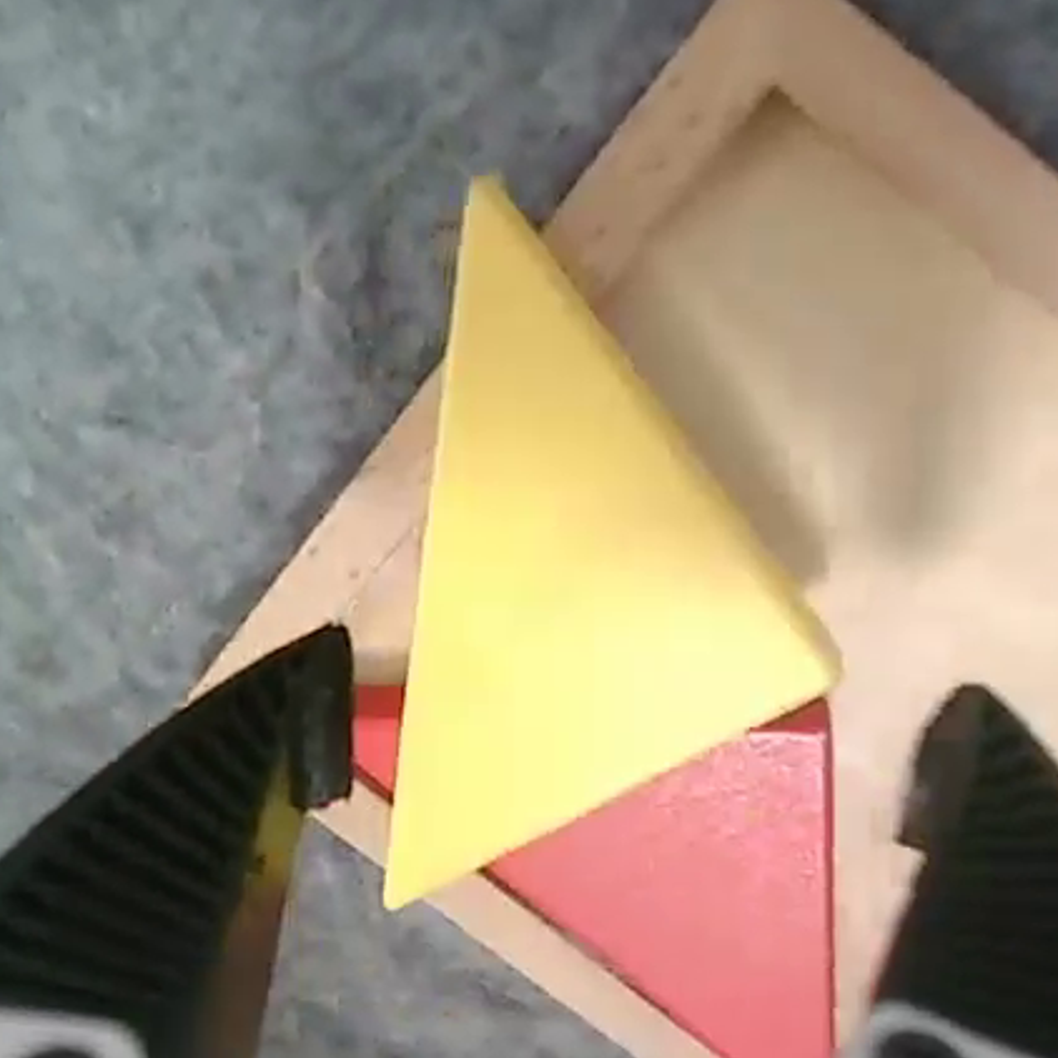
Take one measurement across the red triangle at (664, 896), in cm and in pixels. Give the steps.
Real span ~ 4.4 cm
Edges: (520, 898), (831, 894)
Span in pixels = sqrt((831 - 520)**2 + (898 - 894)**2) = 311 px
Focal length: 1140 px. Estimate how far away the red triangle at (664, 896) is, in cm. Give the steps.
Distance = focal length * real span / span in pixels = 1140 * 4.4 / 311 = 16.1 cm
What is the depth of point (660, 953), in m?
0.168
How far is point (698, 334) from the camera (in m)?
0.136
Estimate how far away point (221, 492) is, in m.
0.166
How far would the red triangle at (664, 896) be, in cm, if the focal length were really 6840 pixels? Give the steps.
Distance = focal length * real span / span in pixels = 6840 * 4.4 / 311 = 96.8 cm
